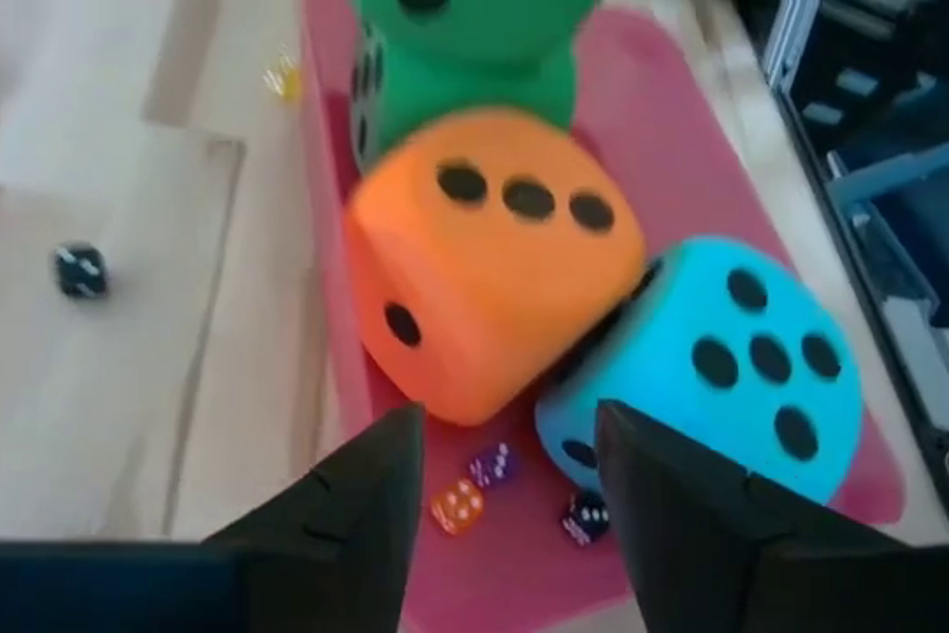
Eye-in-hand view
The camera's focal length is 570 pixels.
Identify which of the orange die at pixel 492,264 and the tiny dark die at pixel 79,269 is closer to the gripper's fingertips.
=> the orange die
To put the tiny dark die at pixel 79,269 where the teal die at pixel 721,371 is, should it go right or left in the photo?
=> right
